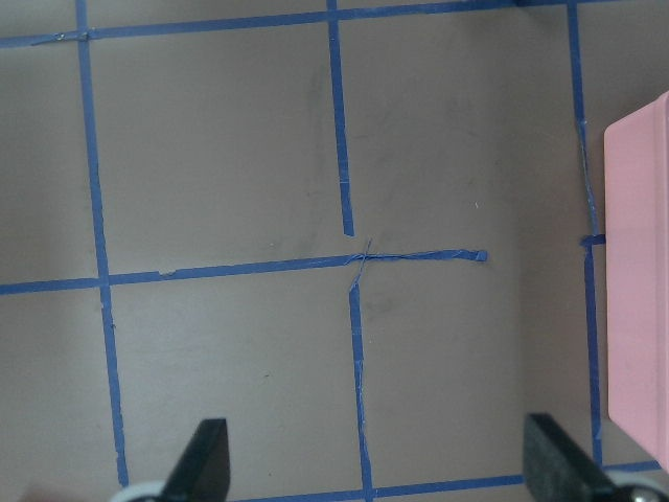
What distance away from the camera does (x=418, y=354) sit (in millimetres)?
481

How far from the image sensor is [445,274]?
0.478m

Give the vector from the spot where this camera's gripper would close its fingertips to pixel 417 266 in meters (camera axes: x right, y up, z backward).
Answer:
(0.068, 0.045, -0.317)

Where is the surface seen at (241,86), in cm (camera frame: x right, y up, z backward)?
(-9.0, 16.0, -46.8)

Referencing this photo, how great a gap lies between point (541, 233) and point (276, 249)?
26.1 centimetres

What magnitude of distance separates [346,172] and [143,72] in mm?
217

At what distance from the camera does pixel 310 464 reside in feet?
1.592

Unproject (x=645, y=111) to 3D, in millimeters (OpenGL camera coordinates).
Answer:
(259, 118, -404)

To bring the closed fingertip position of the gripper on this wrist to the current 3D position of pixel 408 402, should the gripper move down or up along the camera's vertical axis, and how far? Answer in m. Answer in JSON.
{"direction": "down", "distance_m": 0.091}

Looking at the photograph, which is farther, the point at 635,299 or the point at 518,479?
the point at 518,479

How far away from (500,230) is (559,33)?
0.199 meters

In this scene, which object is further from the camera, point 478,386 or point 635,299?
point 478,386

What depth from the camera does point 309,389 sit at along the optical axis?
48.2 cm

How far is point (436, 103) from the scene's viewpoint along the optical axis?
0.471 m

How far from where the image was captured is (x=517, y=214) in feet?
1.563

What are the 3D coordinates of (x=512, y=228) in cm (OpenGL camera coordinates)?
(17.4, 2.4, -47.7)

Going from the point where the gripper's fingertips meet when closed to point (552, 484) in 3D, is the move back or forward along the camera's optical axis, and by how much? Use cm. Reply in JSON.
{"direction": "back", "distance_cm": 3.5}

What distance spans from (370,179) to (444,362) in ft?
0.641

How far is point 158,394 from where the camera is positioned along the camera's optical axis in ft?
1.577

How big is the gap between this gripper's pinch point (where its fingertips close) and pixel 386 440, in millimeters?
352

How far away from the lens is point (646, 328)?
0.414 meters

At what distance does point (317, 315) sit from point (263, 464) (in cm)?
16.0

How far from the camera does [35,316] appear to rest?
0.476 m

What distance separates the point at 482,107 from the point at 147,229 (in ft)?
1.136
